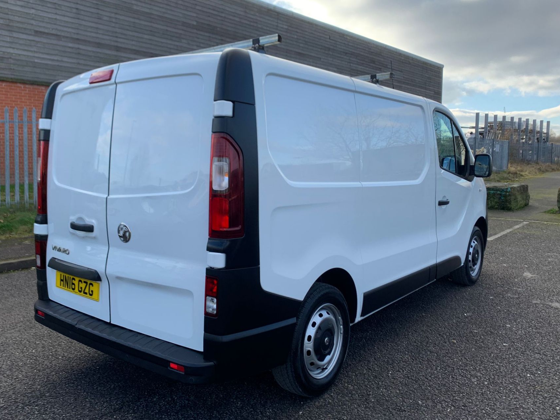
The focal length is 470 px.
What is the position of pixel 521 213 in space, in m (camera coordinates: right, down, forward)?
(5.99, 0.07, 11.88)

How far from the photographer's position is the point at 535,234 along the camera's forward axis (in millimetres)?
8750

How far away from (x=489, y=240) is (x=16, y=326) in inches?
285

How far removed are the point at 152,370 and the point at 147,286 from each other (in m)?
0.44

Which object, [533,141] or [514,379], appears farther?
[533,141]

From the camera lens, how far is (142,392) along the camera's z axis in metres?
2.91

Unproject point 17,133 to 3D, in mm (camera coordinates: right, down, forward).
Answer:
(-4906, -1435, 8624)

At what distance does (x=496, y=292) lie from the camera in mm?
5251

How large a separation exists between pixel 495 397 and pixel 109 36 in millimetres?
13894

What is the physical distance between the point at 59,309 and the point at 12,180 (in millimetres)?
7014

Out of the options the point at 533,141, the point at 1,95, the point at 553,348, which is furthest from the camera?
the point at 533,141

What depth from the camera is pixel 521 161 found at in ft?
113

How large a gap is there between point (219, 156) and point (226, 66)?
0.45 meters

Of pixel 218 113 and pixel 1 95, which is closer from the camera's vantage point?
pixel 218 113

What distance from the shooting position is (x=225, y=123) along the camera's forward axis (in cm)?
228

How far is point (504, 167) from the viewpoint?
27.7m

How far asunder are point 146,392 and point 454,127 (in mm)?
3780

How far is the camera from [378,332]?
13.2 feet

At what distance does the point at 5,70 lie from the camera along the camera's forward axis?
39.1 ft

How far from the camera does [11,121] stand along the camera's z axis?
343 inches

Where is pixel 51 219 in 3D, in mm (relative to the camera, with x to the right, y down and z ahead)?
(-1525, 65, 3104)

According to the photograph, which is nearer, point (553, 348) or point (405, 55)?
point (553, 348)

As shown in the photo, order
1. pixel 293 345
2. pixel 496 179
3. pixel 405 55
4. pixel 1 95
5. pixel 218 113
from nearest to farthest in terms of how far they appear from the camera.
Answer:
pixel 218 113 → pixel 293 345 → pixel 1 95 → pixel 496 179 → pixel 405 55
